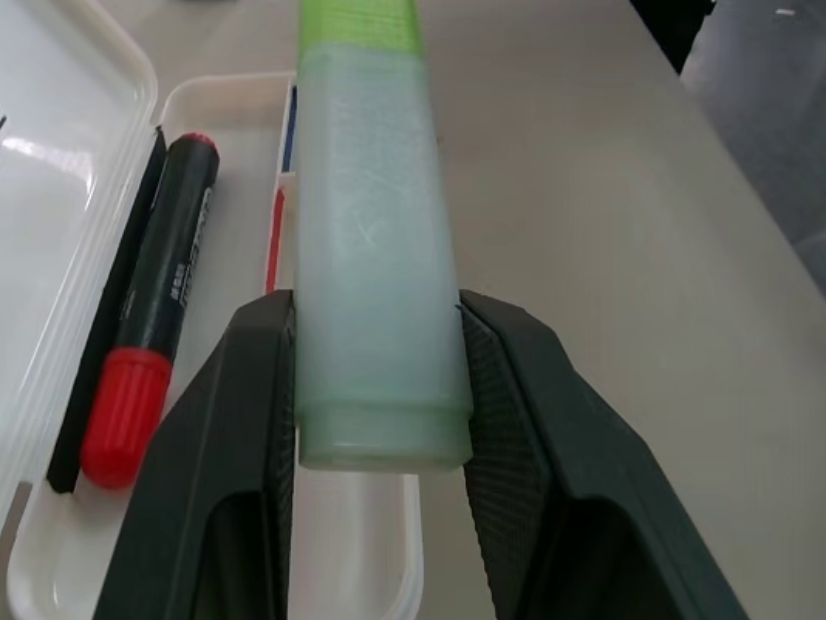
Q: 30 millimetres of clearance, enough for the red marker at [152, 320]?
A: yes
